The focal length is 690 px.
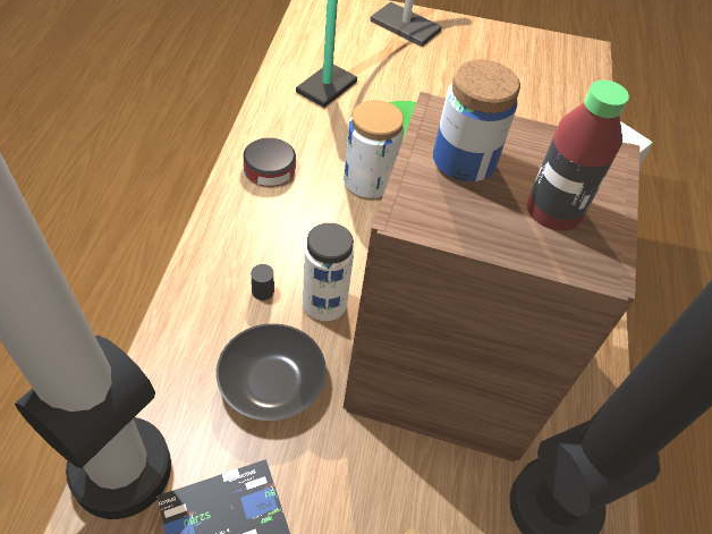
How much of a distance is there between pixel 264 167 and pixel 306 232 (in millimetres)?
129

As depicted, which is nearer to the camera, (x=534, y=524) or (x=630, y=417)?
(x=630, y=417)

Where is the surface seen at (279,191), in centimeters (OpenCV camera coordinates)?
(-12.3, -12.2, 111.1)

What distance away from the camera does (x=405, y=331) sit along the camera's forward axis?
710 mm

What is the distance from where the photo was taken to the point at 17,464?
1581 mm

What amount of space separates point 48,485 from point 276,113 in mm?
1002

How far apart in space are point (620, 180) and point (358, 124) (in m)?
0.445

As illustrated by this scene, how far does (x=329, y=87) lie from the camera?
4.119 feet

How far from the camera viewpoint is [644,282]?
206.8cm

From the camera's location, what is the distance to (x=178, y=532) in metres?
0.752

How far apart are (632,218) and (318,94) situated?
0.732 metres

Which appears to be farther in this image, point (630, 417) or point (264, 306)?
point (264, 306)

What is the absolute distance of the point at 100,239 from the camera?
199.0 cm

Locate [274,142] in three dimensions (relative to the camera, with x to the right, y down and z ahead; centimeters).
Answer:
(-13.3, -20.4, 112.8)

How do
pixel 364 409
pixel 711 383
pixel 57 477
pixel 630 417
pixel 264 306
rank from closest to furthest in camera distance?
pixel 711 383
pixel 630 417
pixel 364 409
pixel 264 306
pixel 57 477

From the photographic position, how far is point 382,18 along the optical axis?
1.404m

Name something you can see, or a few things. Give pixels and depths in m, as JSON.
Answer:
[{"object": "bottle", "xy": [578, 158], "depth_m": 0.557}, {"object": "jar", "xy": [372, 147], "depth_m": 1.025}, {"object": "bowl", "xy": [271, 372], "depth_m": 0.908}, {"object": "cylinder", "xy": [262, 281], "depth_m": 0.946}]

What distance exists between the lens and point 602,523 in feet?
2.608
